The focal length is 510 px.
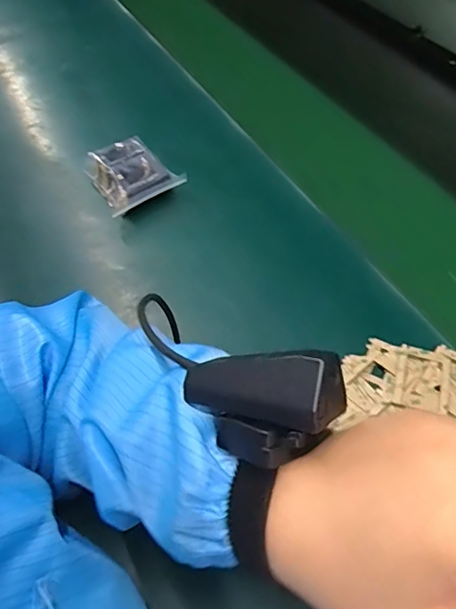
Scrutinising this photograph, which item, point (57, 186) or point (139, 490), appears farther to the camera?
point (57, 186)

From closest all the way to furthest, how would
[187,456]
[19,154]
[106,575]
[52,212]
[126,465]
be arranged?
[187,456], [126,465], [106,575], [52,212], [19,154]

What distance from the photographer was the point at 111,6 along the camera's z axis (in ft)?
2.777

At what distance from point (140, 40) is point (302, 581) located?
783 mm

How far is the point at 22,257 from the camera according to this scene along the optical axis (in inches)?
22.28

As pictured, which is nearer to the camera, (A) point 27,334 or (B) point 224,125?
(A) point 27,334

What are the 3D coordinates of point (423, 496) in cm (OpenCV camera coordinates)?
(6.7, 6.6, 18.1)

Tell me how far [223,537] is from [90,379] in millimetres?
116

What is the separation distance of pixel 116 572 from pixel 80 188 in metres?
0.442

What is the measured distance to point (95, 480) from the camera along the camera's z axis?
10.45 inches

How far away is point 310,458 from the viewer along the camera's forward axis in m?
0.230

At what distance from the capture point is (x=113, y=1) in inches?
33.37

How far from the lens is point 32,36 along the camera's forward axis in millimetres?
912

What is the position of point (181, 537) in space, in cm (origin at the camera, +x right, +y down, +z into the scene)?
(-2.1, 10.3, 23.4)

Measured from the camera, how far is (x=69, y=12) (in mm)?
933

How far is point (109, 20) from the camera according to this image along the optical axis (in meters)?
0.830

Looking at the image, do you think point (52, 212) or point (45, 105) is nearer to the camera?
point (52, 212)

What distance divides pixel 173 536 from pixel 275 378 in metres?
0.085

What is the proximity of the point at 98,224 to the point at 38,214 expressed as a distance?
0.074m

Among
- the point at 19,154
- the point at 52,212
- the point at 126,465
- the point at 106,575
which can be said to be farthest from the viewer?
the point at 19,154

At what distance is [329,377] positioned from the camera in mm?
220

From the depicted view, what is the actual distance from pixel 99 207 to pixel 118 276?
10.2 centimetres

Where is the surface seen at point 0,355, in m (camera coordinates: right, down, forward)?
(-0.131, 0.029, 0.295)
